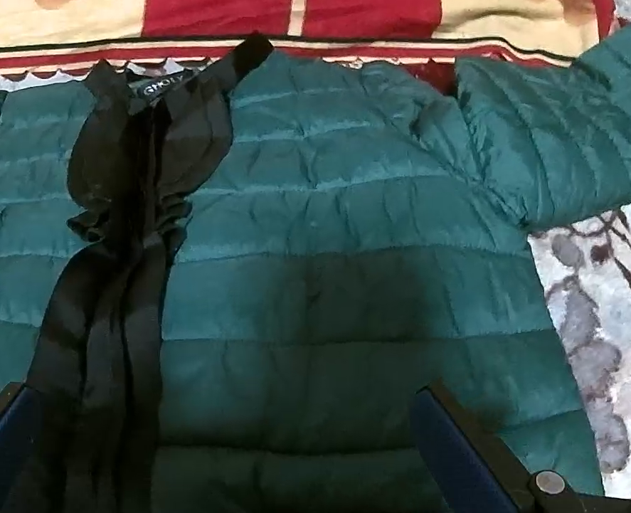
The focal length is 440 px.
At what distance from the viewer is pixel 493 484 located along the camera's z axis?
7.4 cm

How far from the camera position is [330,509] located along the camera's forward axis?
0.502ft

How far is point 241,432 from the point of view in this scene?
0.554 ft

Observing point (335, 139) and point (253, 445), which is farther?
point (335, 139)

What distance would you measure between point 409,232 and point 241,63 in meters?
0.210

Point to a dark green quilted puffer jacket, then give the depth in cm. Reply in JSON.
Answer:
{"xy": [343, 256], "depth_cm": 22.6}

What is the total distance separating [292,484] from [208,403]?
50 millimetres

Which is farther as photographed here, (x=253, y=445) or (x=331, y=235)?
(x=331, y=235)

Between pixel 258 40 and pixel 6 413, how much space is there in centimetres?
36.2

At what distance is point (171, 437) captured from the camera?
165mm

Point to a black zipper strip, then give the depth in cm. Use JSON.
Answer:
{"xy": [109, 299], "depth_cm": 20.0}

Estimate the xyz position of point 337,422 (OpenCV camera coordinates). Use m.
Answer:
(0.011, 0.068, 0.174)

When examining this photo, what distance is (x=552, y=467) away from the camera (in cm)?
16.2

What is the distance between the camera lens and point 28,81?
357 millimetres

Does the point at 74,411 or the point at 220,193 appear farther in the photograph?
the point at 220,193

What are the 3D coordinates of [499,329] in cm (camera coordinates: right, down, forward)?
(9.3, 3.5, 20.3)

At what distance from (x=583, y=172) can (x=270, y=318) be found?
23.1 centimetres

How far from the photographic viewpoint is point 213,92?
0.304m

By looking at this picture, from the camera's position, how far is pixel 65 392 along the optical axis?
0.170 m
